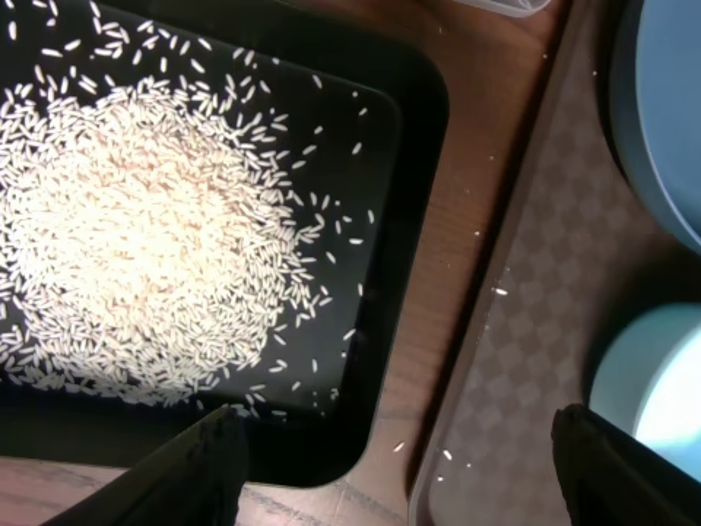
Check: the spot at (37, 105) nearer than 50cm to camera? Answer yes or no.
Yes.
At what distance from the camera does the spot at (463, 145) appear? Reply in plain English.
About 23.4cm.
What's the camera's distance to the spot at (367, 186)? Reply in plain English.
Depth: 22.8cm.
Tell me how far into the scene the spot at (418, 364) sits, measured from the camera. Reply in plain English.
The camera is 24.4cm from the spot at (418, 364).
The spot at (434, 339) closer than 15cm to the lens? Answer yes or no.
No.
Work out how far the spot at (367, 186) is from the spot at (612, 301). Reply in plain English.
roughly 15.1cm
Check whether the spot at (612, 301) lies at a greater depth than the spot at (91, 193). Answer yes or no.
Yes.
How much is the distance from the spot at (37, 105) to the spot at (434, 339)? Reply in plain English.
Close to 20.5cm.
